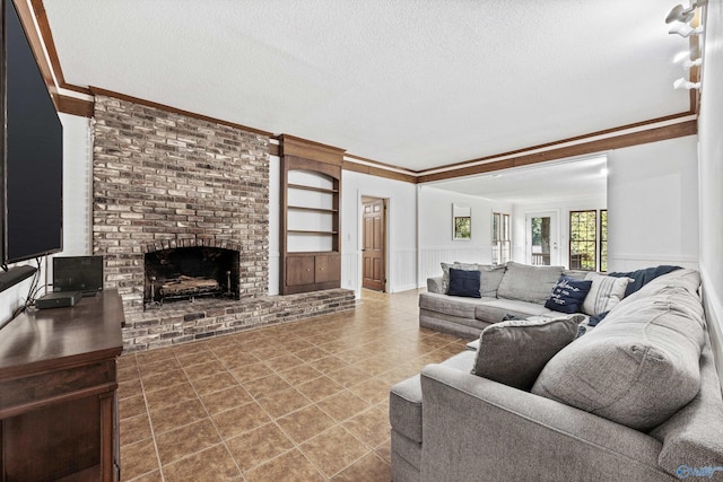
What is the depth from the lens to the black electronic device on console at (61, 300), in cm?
181.6
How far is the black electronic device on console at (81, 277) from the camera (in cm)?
220.5
